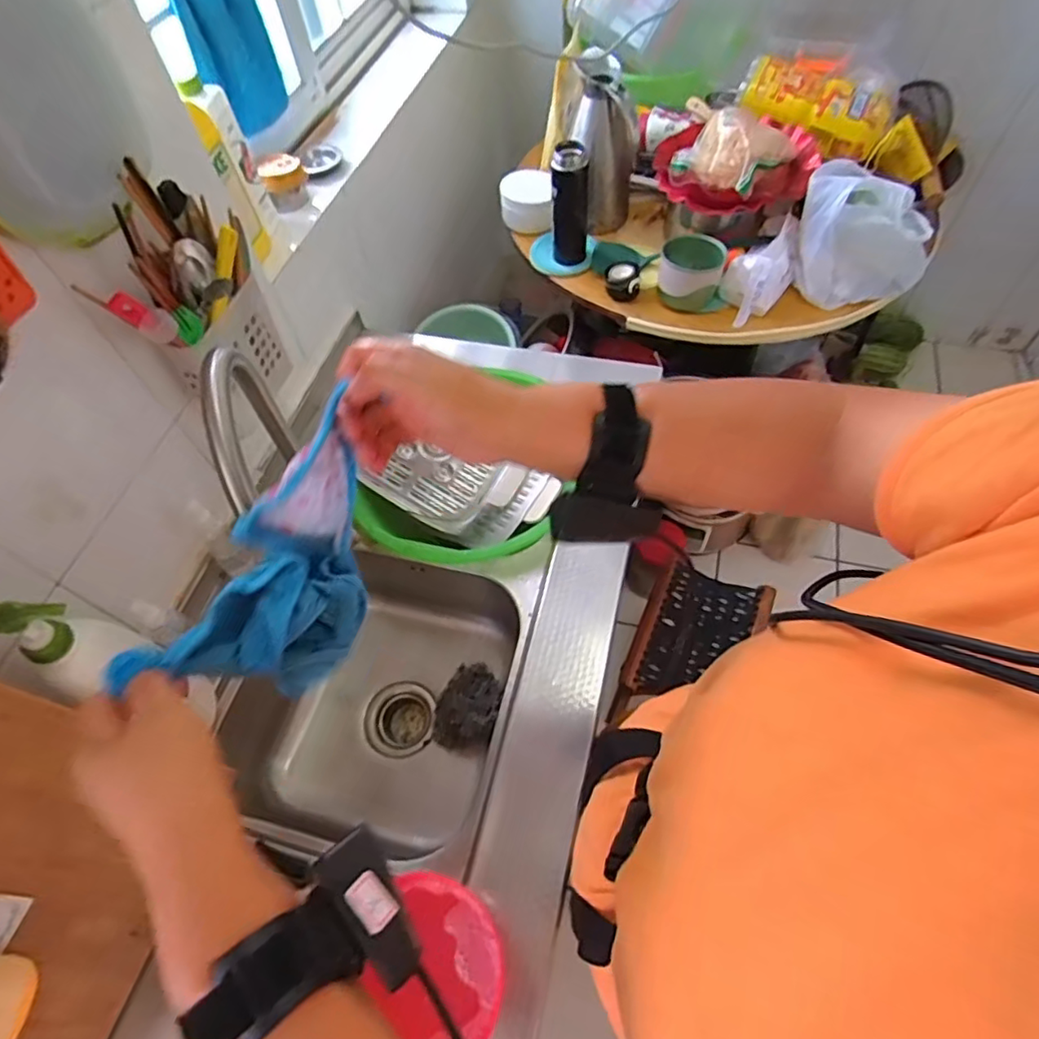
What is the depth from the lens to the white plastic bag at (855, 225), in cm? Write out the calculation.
Opposite edges: (836, 159), (836, 309)
True size across the view ≈ 23.0 cm
Size in pixels = 309 − 159 = 150 px
Focal length ≈ 600 px
Distance from the camera = focal length × true size ÷ size in pixels = 600 × 23.0 ÷ 150 = 92.0 cm
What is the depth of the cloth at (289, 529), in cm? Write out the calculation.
Opposite edges: (346, 388), (103, 687)
True size across the view ≈ 27.2 cm
Size in pixels = √((346 − 103)² + (687 − 388)²) = 385 px
Distance from the camera = focal length × true size ÷ size in pixels = 600 × 27.2 ÷ 385 = 42.4 cm
